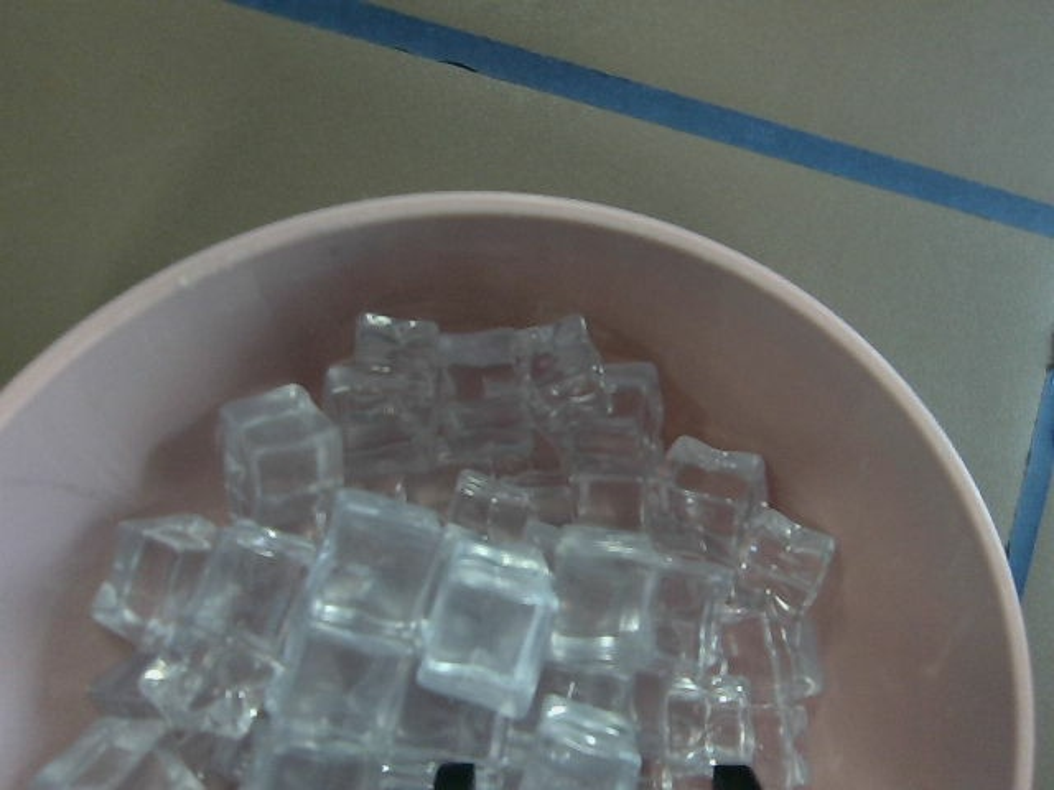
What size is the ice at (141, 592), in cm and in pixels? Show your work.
Actual size ≈ 2.7 cm
Endpoints: (124, 635), (173, 515)
Size in pixels = √((173 − 124)² + (635 − 515)²) = 130 px
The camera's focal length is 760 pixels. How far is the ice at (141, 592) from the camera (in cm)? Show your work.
Depth = focal length × actual size / size in pixels = 760 × 2.7 / 130 = 15.8 cm
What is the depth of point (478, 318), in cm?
16.8
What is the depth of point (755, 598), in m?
0.18
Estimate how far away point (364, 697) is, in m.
0.16
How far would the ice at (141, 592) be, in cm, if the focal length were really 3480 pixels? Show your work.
Depth = focal length × actual size / size in pixels = 3480 × 2.7 / 130 = 72.3 cm
